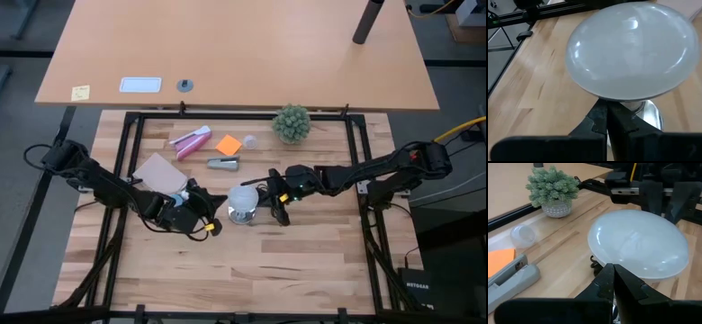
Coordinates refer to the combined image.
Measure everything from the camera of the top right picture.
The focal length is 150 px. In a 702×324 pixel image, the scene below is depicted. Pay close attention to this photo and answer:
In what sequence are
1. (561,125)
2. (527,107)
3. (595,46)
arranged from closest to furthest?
(595,46)
(561,125)
(527,107)

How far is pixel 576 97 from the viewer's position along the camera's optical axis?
0.940 ft

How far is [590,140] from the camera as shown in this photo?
34mm

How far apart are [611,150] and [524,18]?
1.834ft

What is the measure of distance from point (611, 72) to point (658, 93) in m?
0.031

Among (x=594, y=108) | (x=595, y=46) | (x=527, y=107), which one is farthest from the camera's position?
(x=527, y=107)

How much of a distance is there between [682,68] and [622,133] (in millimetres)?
53

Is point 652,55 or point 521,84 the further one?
point 521,84

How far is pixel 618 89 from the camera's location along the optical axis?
8.8cm

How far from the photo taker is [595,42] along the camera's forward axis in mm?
107

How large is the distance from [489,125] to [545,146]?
0.335 meters

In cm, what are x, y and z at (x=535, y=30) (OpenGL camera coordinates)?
(-20.5, 17.1, -49.6)

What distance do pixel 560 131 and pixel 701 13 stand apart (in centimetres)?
43.2

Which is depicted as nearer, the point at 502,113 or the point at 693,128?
the point at 693,128

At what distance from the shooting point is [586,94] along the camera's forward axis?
287mm

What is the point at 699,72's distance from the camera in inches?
10.32

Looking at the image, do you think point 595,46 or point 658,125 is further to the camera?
point 658,125

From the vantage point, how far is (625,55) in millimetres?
95

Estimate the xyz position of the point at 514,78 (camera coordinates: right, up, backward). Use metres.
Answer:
(-0.203, 0.006, -0.363)

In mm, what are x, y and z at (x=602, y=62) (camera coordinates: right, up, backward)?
(5, 12, -97)

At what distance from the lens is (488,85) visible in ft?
1.200

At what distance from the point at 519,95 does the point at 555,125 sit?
12.7 cm

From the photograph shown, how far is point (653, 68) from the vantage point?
0.086 meters
